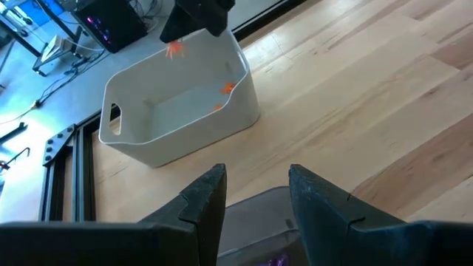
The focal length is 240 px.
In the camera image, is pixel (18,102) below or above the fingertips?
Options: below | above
above
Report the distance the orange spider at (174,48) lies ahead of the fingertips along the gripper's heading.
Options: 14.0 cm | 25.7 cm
25.7 cm
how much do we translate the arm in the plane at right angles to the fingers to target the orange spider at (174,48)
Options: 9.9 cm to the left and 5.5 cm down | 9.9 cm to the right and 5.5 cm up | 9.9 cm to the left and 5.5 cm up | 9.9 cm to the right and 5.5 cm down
9.9 cm to the left and 5.5 cm up
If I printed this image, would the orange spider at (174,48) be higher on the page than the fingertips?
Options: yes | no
yes
